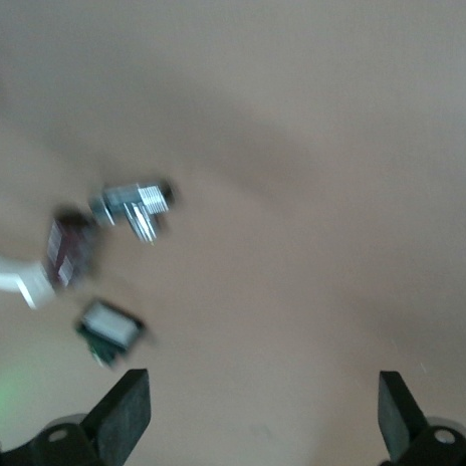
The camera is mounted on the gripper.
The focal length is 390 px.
**Is the small black-and-white component seen at (x=110, y=328) further left than the gripper is?
1. Yes
2. No**
1

**would 4 inches of forward travel leave the gripper short of the small black-and-white component seen at (x=110, y=328)
1. Yes
2. No**
1

